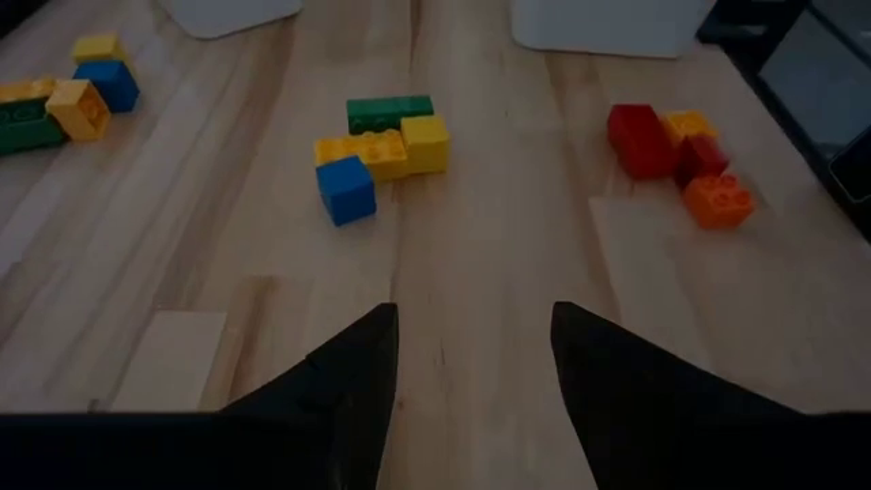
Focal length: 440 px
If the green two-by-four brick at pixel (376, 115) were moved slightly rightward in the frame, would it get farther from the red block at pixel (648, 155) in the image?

no

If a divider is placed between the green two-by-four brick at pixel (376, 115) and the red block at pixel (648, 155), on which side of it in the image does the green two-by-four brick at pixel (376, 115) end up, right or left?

left

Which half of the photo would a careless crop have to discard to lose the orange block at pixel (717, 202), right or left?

right

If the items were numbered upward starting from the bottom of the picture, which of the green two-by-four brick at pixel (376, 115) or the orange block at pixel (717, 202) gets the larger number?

the green two-by-four brick

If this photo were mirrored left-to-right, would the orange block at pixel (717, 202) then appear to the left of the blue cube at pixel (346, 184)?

yes

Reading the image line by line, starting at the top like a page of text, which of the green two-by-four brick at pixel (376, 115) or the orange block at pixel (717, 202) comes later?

the orange block

